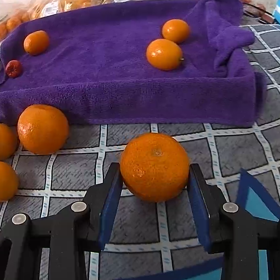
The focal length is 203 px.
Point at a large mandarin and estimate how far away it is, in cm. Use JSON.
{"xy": [155, 166], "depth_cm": 9.8}
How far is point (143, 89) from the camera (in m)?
0.146
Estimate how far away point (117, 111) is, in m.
0.157
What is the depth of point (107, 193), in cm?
8.3
